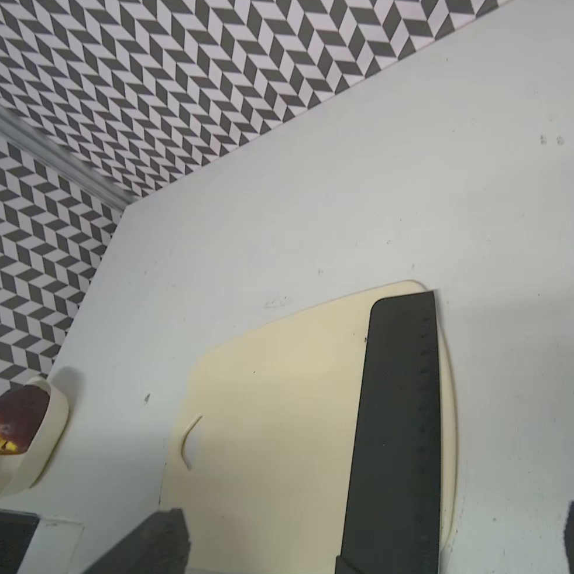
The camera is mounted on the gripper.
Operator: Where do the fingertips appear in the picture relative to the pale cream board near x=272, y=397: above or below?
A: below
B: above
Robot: A
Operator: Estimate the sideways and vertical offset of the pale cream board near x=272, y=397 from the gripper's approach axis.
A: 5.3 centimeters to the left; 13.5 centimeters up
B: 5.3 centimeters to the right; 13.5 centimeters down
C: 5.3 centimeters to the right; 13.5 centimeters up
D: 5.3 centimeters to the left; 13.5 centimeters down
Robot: D
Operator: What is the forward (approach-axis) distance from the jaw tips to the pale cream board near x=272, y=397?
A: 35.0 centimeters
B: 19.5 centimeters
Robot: B
